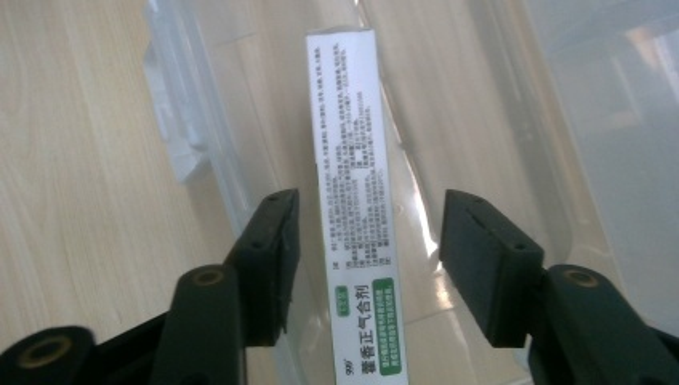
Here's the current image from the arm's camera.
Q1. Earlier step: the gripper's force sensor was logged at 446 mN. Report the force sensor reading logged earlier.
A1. 446 mN.

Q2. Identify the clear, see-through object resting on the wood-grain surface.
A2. A clear plastic container.

Q3. please estimate depth for the box at [357, 209]
Use a full sentence.
A3. The photo places the box at [357, 209] at a depth of 135 mm.

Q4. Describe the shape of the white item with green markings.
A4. It is a long, narrow rectangular box.

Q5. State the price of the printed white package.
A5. Can't tell from the photo.

